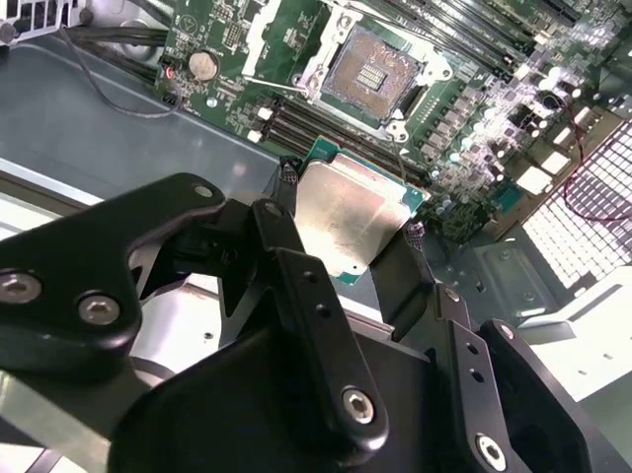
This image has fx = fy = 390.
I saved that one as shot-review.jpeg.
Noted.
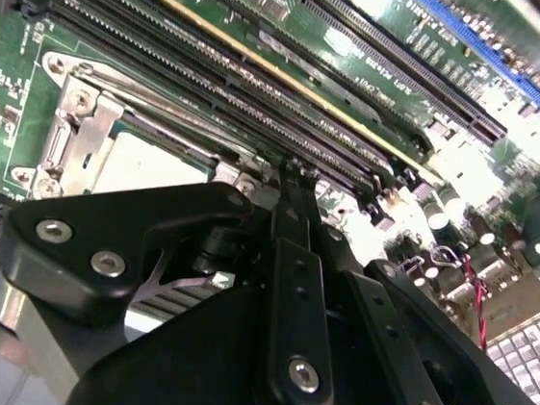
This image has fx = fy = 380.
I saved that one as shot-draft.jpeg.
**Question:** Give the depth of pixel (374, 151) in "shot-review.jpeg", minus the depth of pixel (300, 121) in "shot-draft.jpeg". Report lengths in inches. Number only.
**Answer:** 7.0

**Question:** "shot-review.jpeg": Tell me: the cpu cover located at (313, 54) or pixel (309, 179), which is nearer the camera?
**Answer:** pixel (309, 179)

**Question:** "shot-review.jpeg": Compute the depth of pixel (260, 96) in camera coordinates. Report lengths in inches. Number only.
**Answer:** 11.8

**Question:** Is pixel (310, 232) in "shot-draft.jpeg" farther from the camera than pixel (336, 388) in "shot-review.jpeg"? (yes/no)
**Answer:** Yes.

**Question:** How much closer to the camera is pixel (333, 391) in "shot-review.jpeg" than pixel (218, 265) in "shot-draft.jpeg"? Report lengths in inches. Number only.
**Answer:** 1.9

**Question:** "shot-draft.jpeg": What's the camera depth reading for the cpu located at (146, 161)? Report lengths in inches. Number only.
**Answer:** 5.8

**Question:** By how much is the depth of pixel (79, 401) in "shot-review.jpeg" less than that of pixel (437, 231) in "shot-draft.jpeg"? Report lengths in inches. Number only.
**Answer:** 4.7

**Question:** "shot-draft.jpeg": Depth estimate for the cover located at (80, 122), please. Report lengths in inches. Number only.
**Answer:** 5.5

